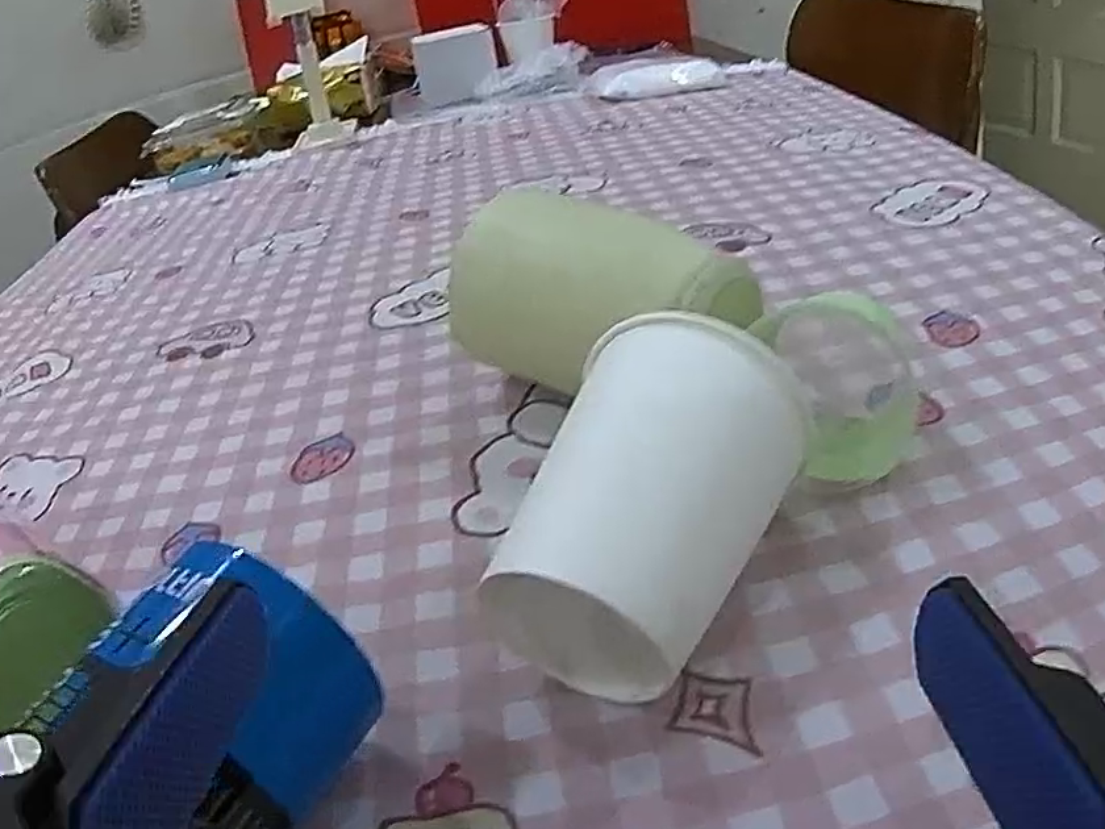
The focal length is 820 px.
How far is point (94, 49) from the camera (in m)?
1.198
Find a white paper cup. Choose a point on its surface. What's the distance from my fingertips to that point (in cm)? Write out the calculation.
Where the fingertips would meet: pixel (594, 585), depth ≈ 12.9 cm
White paper cup: pixel (676, 453), depth ≈ 19.7 cm
Ahead = object depth - fingertip depth = 19.7 - 12.9 = 6.8 cm
Right of the fingertips ≈ 2.1 cm
Down from the fingertips ≈ -1.4 cm
Straight-line distance = sqrt(ahead^2 + right^2 + down^2) = sqrt(6.8^2 + 2.1^2 + (-1.4)^2) = 7.3 cm
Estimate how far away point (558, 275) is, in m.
0.291
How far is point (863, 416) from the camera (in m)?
0.248
